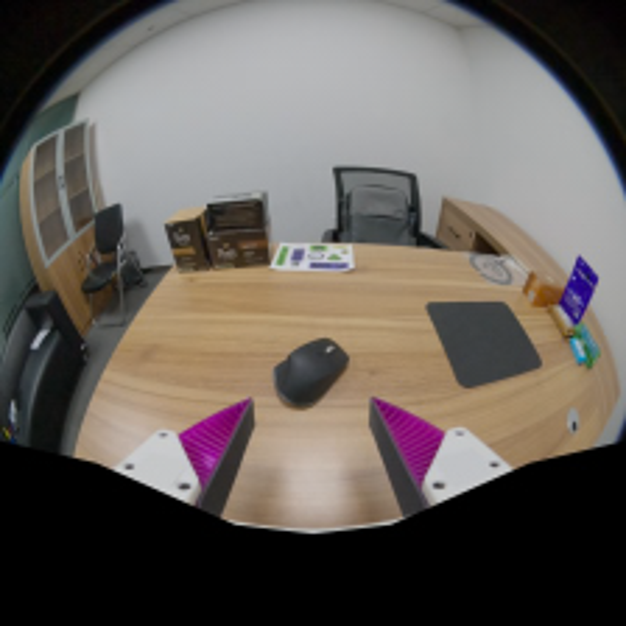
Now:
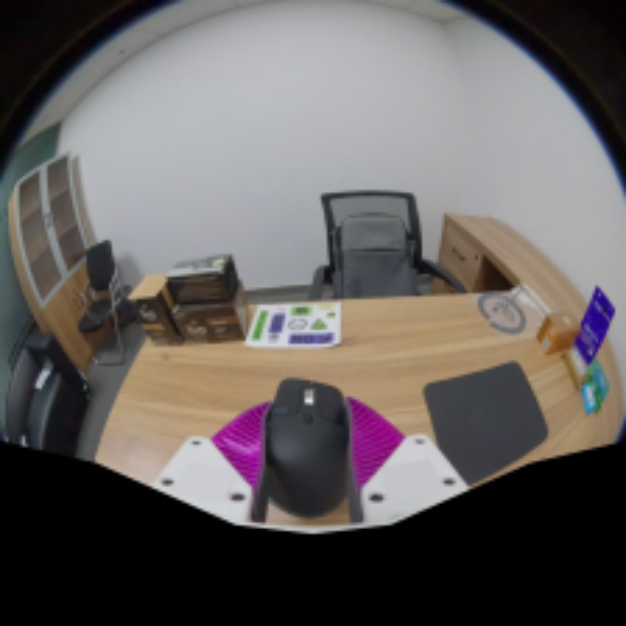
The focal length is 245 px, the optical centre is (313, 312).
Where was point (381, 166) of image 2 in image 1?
[387, 151]
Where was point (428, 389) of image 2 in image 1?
[430, 306]
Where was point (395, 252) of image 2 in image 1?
[397, 221]
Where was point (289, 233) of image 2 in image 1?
[297, 205]
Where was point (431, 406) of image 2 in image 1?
[433, 317]
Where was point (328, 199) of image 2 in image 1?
[339, 172]
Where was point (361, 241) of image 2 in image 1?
[368, 208]
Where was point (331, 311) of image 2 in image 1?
[344, 250]
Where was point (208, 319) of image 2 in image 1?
[239, 243]
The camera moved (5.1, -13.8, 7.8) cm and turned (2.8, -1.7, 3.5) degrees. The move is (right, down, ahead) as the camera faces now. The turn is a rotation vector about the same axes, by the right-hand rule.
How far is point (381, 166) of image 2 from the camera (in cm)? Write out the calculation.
In image 1: (387, 151)
Lens distortion: too large to triangulate
Depth ≈ 129.0 cm
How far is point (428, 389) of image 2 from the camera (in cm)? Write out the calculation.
In image 1: (430, 306)
Lens distortion: too large to triangulate
Depth ≈ 37.5 cm
